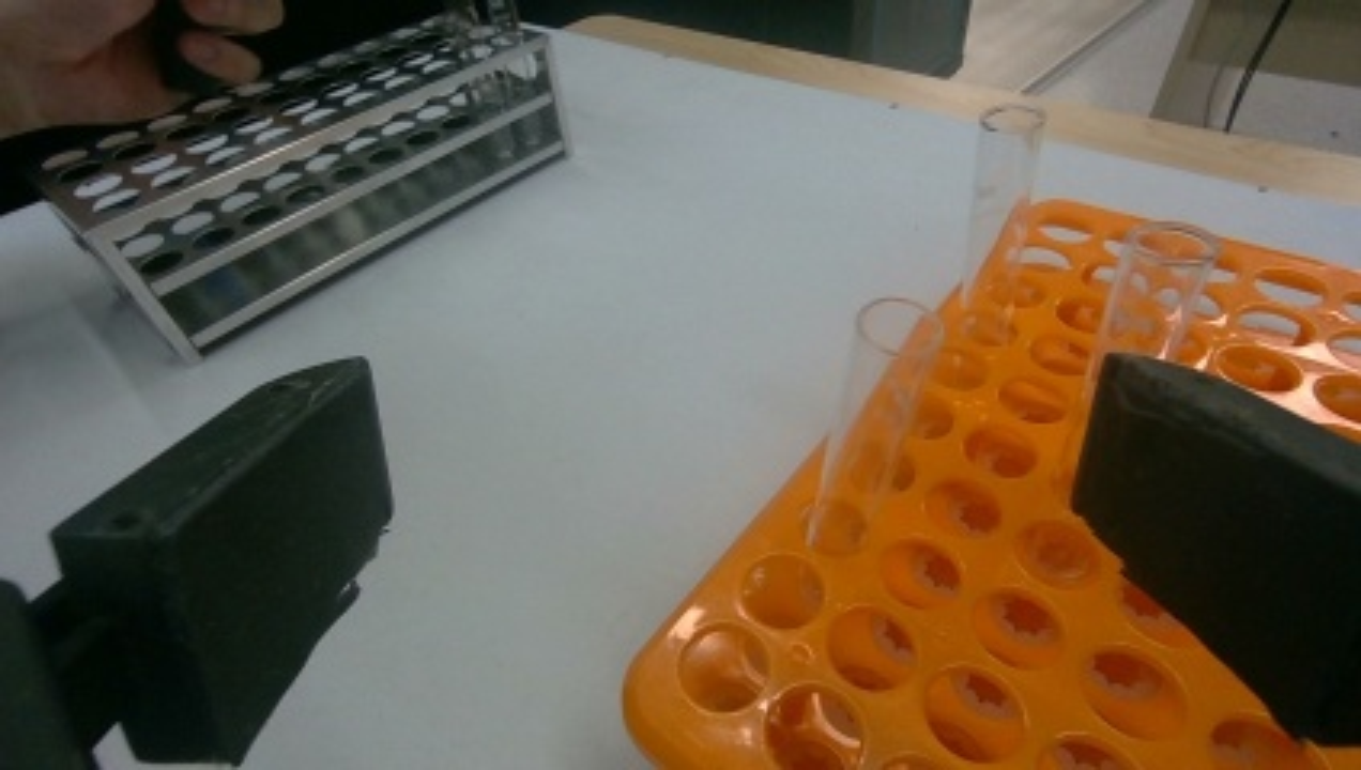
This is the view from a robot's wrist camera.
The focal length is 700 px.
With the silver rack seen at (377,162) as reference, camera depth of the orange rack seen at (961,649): closer.
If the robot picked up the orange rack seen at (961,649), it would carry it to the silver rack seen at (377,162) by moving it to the left in the frame.
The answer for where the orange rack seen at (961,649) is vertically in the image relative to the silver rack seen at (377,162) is down.
